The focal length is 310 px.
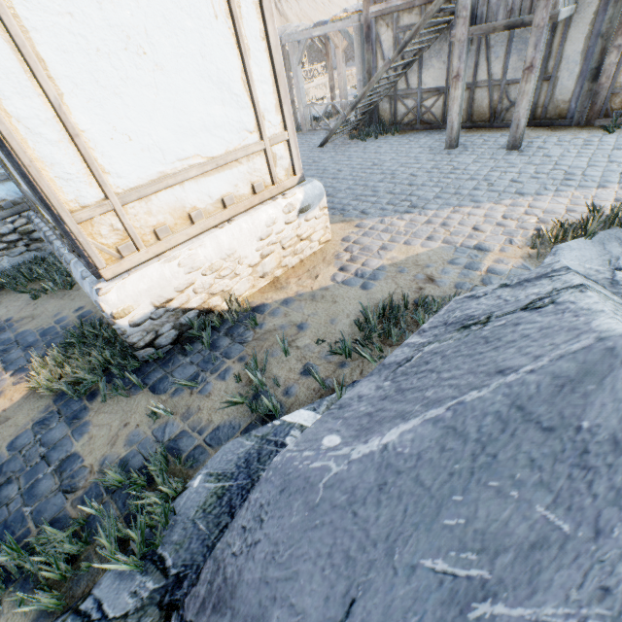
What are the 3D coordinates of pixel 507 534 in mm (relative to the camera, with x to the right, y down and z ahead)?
(675, 765, 1066)

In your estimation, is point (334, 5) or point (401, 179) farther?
point (334, 5)

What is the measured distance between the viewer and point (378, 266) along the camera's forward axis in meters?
4.40

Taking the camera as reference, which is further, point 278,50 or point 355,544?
point 278,50

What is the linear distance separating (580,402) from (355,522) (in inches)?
37.1

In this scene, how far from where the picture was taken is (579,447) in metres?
1.03

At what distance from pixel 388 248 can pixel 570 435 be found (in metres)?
3.94

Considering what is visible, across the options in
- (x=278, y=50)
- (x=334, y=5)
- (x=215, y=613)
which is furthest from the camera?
(x=334, y=5)

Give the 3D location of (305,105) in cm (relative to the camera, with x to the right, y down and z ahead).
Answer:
(-21, -792, 1198)

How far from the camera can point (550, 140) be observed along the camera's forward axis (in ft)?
23.1

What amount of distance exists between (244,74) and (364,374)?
361 cm

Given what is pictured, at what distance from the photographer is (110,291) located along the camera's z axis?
3.18 m

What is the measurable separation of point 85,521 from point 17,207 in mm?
6635

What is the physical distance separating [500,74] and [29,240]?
37.6ft

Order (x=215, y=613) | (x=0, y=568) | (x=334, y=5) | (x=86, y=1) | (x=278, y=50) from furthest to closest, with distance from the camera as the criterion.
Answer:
(x=334, y=5) → (x=278, y=50) → (x=86, y=1) → (x=0, y=568) → (x=215, y=613)

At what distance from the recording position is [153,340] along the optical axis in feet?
11.9

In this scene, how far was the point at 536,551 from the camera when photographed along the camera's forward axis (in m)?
1.02

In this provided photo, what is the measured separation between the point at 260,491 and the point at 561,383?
1357mm

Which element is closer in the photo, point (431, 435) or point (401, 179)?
point (431, 435)

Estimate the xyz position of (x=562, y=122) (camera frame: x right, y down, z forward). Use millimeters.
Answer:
(6093, -4561, 7543)

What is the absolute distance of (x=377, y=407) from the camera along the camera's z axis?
149cm

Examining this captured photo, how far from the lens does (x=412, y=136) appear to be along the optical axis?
9.29 m

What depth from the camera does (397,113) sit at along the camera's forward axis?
9828 millimetres
